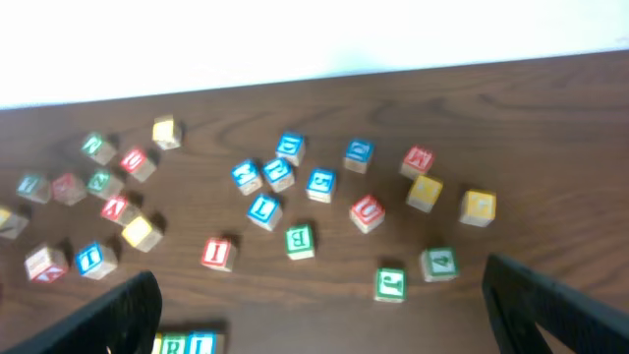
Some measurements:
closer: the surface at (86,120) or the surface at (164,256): The surface at (164,256)
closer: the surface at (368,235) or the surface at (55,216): The surface at (368,235)
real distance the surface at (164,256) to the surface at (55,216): 19.8 centimetres
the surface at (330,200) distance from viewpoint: 42.1 centimetres
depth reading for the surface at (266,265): 40.0 centimetres
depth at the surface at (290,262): 39.7 centimetres
